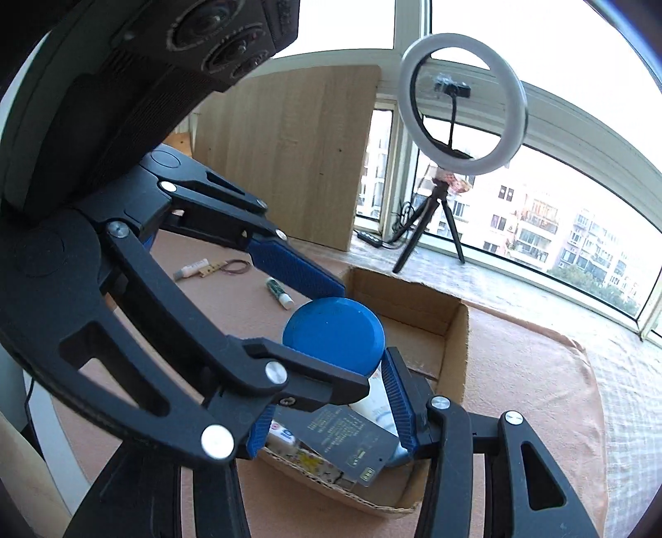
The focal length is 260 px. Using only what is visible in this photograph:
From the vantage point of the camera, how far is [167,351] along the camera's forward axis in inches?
2.27

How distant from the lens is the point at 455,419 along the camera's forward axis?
0.208 ft

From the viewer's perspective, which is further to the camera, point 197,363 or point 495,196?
point 495,196

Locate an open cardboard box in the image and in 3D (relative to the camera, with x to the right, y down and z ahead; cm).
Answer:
[455, 331], at (15.7, 5.7, 29.6)

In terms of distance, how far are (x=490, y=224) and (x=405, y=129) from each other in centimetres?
29.7

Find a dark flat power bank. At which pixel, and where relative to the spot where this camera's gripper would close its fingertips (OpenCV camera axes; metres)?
[351,439], offset (0.014, 0.082, 0.044)

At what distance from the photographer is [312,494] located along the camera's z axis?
16.2 centimetres

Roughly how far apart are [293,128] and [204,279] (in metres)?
0.37

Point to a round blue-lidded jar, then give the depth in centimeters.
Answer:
[333, 335], 11.4 centimeters

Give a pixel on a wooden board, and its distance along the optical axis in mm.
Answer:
(289,157), 507 mm

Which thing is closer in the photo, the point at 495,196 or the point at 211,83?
the point at 211,83

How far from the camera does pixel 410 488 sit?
0.509 feet

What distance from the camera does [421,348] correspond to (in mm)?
307

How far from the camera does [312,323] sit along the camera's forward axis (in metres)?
0.12

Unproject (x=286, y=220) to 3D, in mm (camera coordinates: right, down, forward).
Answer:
(-105, -152, 564)

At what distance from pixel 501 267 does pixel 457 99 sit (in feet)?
1.28

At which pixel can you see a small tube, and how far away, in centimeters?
[190,269], 40.5 centimeters

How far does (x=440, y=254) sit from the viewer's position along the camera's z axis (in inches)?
22.12

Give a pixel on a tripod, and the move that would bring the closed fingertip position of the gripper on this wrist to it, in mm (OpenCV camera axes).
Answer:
(463, 108), offset (253, -384, 227)

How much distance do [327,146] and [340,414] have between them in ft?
1.57

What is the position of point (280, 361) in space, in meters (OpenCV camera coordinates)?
(-0.015, 0.022, 0.072)

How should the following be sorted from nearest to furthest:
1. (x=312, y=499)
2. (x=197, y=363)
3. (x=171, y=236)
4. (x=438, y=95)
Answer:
(x=197, y=363), (x=312, y=499), (x=438, y=95), (x=171, y=236)

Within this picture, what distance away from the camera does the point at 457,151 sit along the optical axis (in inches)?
14.08
